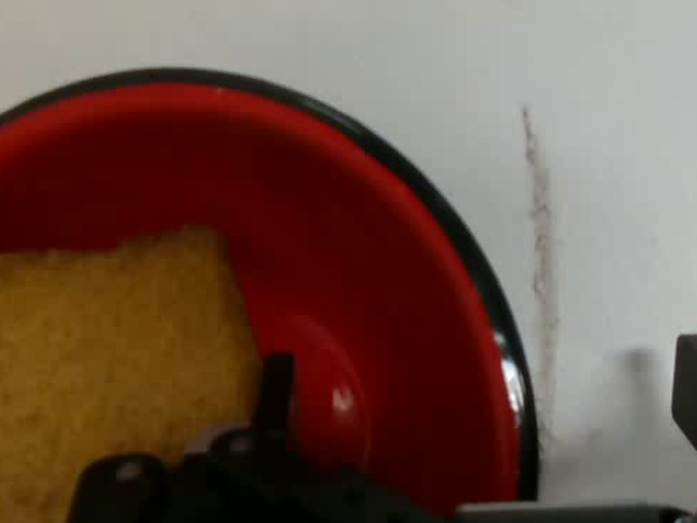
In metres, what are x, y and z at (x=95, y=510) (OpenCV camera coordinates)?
(-0.035, 0.034, 0.118)

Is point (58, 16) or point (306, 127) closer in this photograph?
point (306, 127)

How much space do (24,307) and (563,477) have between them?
130 millimetres

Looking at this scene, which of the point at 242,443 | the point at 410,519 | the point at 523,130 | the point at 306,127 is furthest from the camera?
the point at 523,130

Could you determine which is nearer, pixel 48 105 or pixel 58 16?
pixel 48 105

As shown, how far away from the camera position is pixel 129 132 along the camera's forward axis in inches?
7.40

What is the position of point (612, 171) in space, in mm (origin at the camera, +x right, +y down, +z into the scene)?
(67, -23, 219)

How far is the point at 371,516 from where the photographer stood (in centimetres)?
11.0

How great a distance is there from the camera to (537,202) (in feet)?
0.725

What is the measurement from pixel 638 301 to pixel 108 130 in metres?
0.132

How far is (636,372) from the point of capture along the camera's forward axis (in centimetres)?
21.0

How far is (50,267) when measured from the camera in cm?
18.6

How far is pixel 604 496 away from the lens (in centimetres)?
20.7

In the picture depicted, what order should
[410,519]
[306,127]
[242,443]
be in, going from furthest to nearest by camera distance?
[306,127], [242,443], [410,519]

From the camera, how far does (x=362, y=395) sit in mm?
232

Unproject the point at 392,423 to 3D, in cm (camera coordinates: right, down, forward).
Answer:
(1.2, 4.3, 22.5)

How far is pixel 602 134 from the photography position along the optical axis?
221mm

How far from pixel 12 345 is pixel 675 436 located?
0.498 feet

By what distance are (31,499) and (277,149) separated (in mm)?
86

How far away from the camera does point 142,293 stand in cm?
18.7

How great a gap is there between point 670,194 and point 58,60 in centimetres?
17.3

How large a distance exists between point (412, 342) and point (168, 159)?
0.236ft
